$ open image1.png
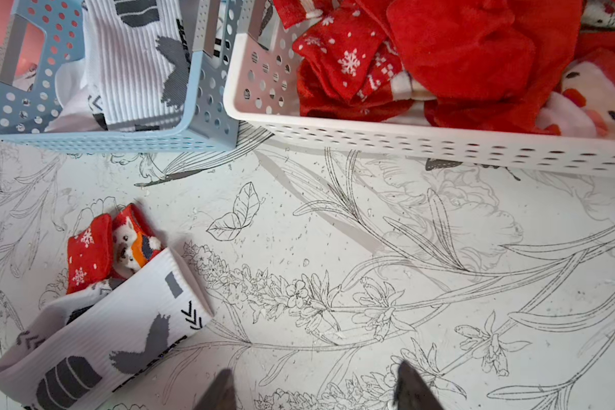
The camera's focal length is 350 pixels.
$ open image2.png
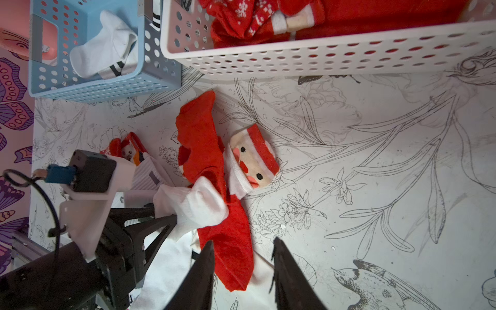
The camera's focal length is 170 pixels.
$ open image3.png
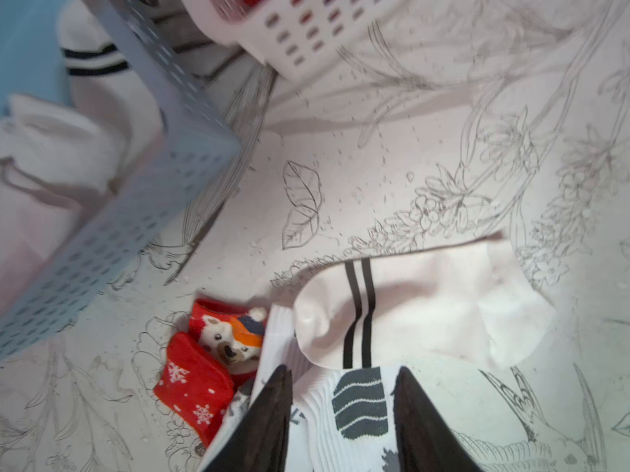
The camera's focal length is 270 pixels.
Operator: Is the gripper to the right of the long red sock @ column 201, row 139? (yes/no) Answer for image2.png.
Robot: yes
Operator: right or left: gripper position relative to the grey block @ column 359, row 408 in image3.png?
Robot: left
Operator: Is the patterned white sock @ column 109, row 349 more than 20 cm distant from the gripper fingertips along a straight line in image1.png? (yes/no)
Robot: yes
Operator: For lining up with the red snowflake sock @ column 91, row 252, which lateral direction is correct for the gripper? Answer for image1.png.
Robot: left
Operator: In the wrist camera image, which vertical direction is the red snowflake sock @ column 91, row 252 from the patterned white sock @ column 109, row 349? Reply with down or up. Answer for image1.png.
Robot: up
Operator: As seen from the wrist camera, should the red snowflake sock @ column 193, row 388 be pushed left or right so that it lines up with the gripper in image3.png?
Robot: right
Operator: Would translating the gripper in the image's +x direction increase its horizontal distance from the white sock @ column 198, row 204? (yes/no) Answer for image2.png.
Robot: yes
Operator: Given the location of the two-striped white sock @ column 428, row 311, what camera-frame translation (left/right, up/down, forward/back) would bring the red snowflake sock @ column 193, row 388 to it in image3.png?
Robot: 18.9 cm to the right, 6.3 cm up, 1.2 cm back
